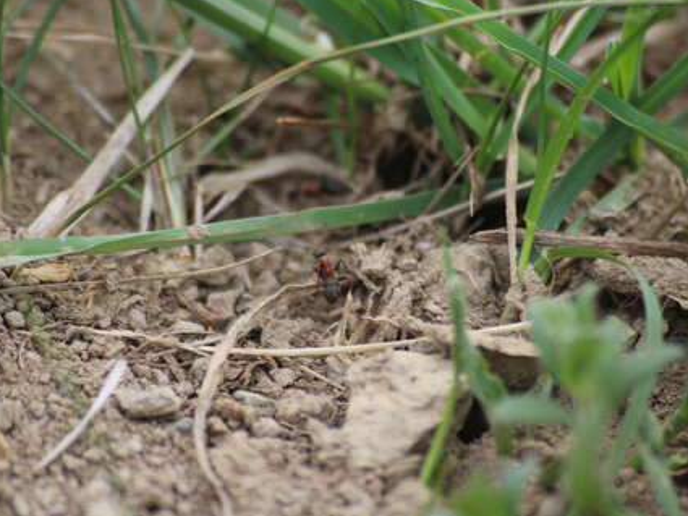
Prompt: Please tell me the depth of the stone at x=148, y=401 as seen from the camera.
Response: roughly 16.7 centimeters

